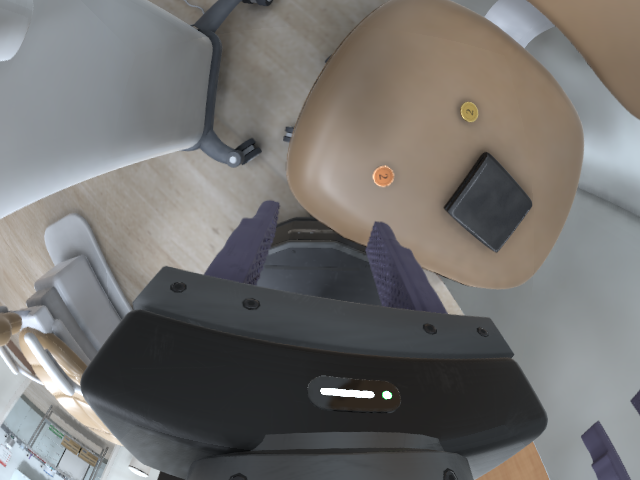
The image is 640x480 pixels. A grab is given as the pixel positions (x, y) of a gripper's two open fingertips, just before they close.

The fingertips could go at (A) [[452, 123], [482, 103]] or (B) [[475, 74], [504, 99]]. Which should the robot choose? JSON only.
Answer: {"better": "A", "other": "misses"}

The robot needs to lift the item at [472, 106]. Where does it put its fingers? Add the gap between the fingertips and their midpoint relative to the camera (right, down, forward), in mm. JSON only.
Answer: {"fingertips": [[454, 98], [478, 125]], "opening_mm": 46, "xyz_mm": [172, -150, 263]}

